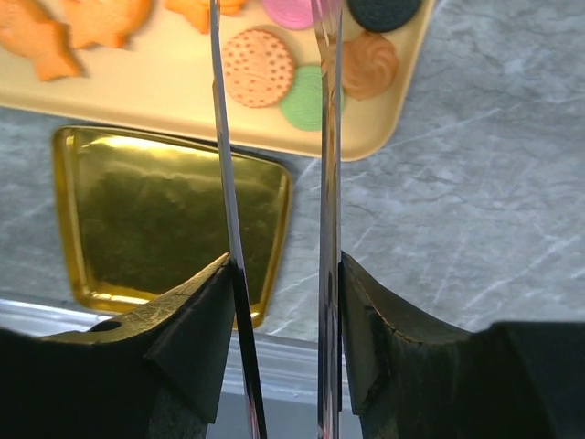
<question>To widen the gap between the tan cookie @ (259, 64) and the black cookie @ (377, 16) by moving only the black cookie @ (377, 16), should it be shoved right or left in the image?</question>
<answer>right</answer>
<question>If the camera image is displayed rotated a half-turn, which side, right or left, would the tan cookie @ (259, 64) be on relative to the black cookie @ (377, 16)?</question>
<answer>right</answer>
<question>Which side border of the image, left or right, has more space between it and the gold tin @ (141, 210)?</question>
<answer>right</answer>
